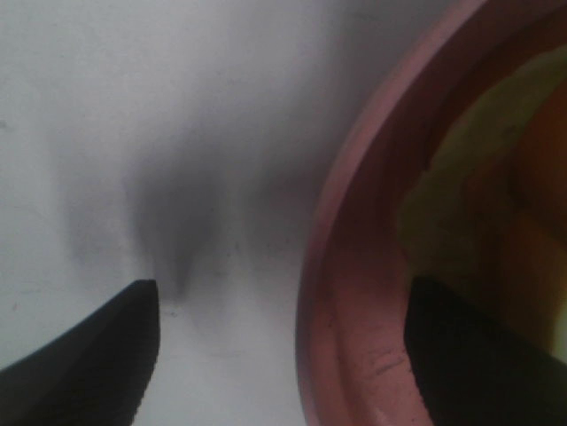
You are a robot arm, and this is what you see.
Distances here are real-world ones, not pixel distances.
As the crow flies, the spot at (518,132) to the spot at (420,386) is 7 cm.
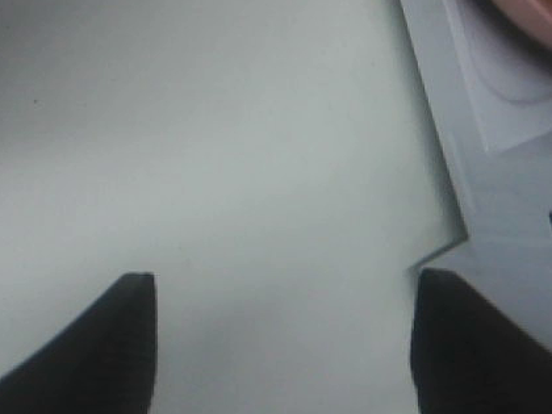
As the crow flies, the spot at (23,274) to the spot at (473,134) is 20 cm.
